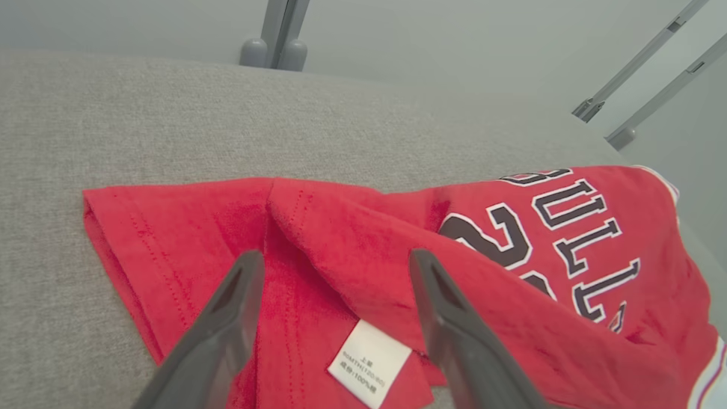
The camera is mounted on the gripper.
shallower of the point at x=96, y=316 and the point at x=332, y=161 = The point at x=96, y=316
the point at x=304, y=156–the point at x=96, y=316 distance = 15.6 cm
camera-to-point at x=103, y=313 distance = 13.3 cm
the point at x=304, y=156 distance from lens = 25.3 cm
